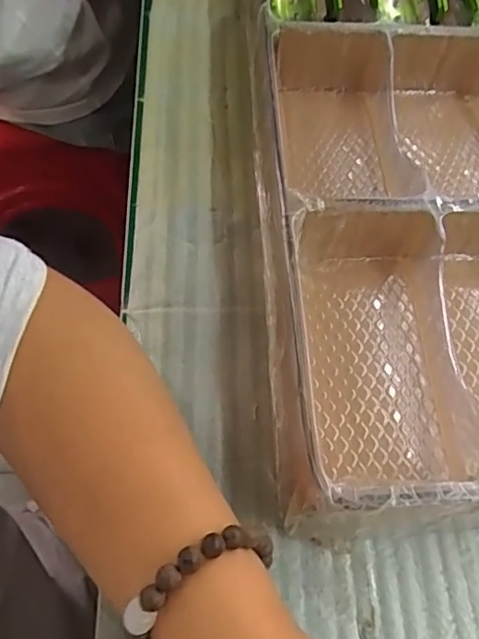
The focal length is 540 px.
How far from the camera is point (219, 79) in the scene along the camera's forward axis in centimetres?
39.6

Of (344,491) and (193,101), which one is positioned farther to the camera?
(193,101)

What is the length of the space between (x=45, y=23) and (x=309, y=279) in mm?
472

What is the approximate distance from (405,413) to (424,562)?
0.070 metres

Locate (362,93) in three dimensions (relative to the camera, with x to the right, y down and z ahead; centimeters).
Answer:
(9.0, -16.5, 38.7)

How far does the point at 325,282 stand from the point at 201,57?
213mm

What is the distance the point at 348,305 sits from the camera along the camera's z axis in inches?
11.92

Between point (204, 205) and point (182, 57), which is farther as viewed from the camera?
point (182, 57)

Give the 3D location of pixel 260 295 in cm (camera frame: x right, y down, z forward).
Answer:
(1.2, -1.4, 30.9)

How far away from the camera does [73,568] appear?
0.403 m

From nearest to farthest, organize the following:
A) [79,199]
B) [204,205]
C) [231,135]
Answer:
[204,205] < [231,135] < [79,199]

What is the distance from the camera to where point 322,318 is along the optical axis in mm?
300

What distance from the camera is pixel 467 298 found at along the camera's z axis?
0.304 meters

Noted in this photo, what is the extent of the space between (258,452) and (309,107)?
0.261m

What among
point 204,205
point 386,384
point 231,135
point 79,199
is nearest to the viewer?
point 386,384

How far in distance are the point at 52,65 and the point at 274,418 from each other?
51.5cm

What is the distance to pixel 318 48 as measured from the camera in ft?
1.169

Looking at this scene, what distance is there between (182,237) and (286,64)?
147 mm

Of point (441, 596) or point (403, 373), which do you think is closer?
point (441, 596)

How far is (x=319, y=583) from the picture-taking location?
0.246 metres

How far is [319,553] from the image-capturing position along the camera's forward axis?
25.1 cm

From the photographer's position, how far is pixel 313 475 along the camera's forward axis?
0.220m

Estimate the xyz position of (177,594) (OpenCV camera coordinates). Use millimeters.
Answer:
(-19, 86, 172)
